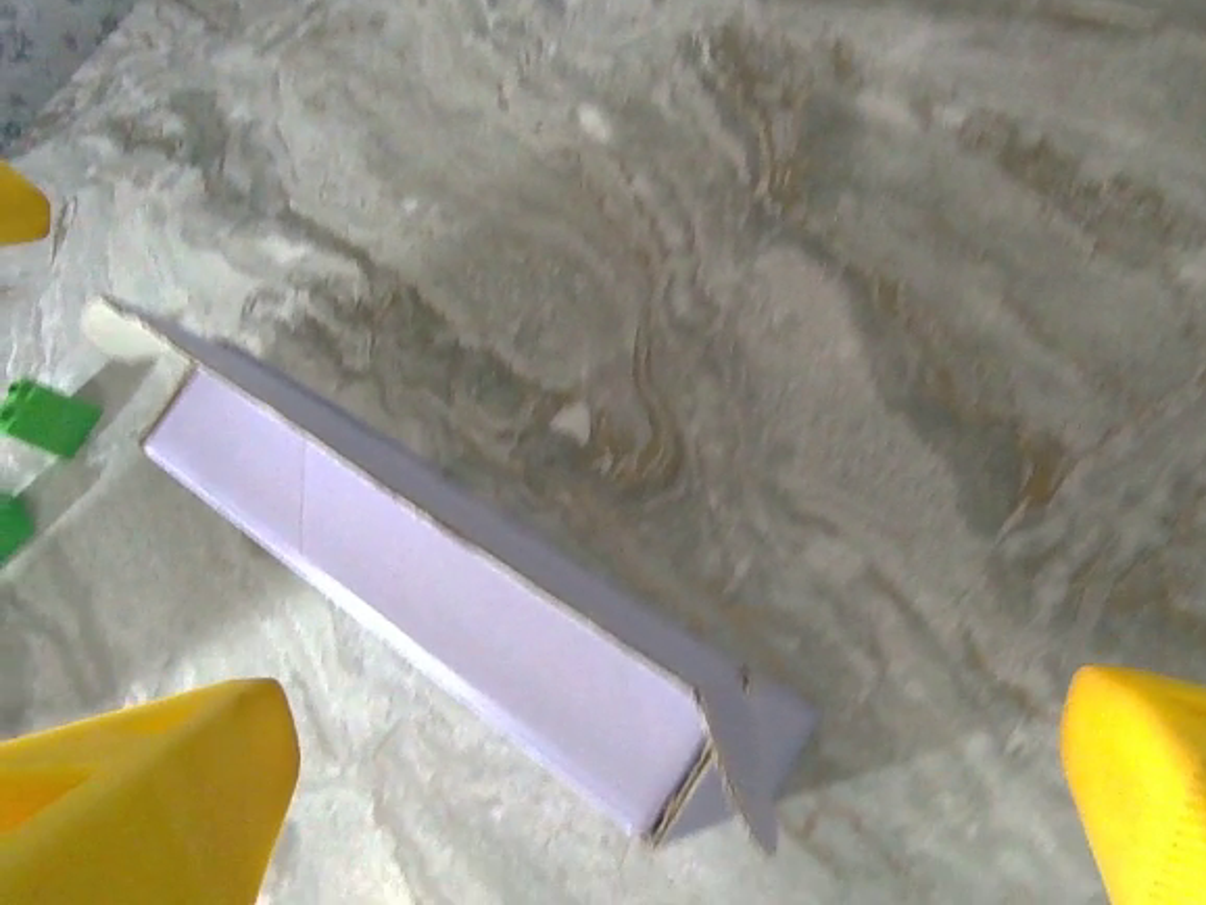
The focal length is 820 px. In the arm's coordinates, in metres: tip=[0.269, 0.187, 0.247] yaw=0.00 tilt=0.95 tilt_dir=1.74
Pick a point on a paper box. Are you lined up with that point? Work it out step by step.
Paper box: at (641, 716)
Going straight down, the gripper lands at: (832, 790)
Gap right in the image ≈ -0.030 m
Gap up in the image ≈ 0.011 m
Image right, in the arm's axes = (cos(yaw), sin(yaw)) = (cos(0.00), sin(0.00)) = (1.000, 0.000)
Image up, in the arm's axes = (-sin(yaw), cos(yaw)) = (0.000, 1.000)
Move = gap right * image right + gap up * image up = -0.030 * (1.000, 0.000) + 0.011 * (0.000, 1.000) = (-0.030, 0.011) m
New position = tip + move = (0.269, 0.187) + (-0.030, 0.011) = (0.239, 0.198) m
Length of the move = sqrt((-0.030)^2 + 0.011^2) = 0.032 m
Lined up (within 0.02 m)? 0.032 >= 0.02, so no
